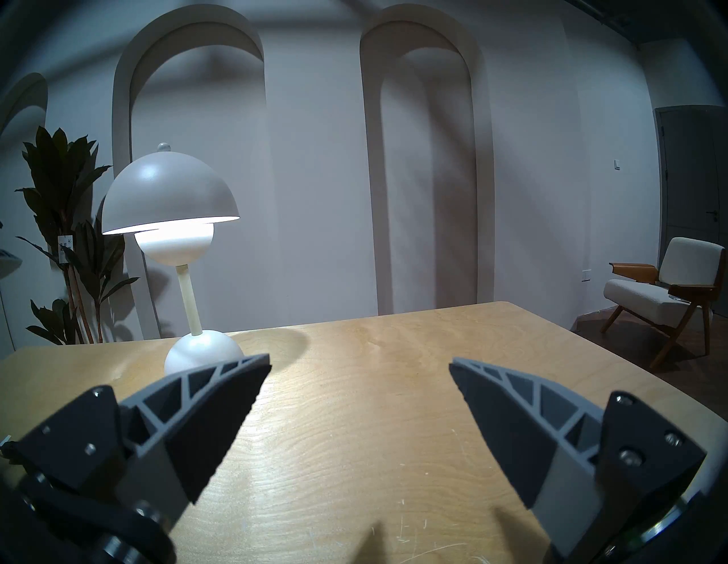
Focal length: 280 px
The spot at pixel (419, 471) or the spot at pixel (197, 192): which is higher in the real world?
spot at pixel (197, 192)

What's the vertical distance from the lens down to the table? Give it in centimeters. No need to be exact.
20

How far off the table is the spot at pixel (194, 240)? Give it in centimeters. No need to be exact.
19

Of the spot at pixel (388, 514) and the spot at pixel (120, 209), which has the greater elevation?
spot at pixel (120, 209)

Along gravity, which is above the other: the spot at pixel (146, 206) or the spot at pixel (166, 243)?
spot at pixel (146, 206)

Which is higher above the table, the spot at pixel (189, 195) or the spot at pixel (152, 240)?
spot at pixel (189, 195)

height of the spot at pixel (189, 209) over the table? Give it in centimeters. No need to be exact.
23

